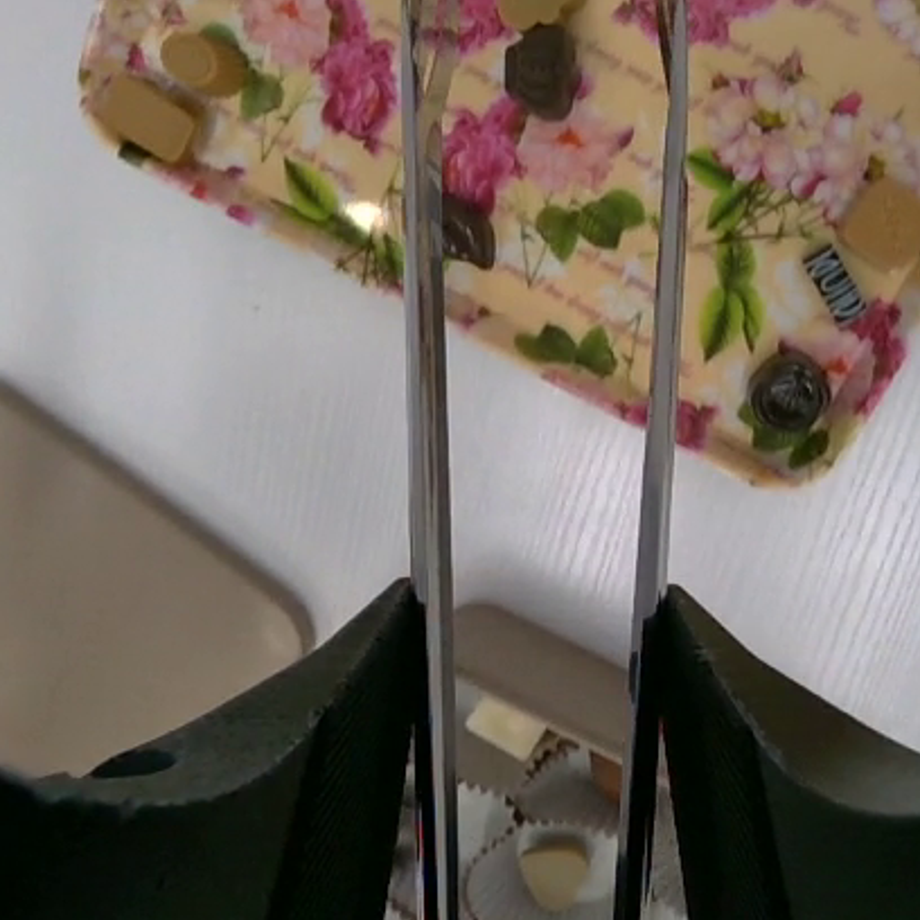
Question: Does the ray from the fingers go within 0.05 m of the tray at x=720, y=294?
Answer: No.

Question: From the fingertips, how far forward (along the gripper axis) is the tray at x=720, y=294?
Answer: 16.4 cm.

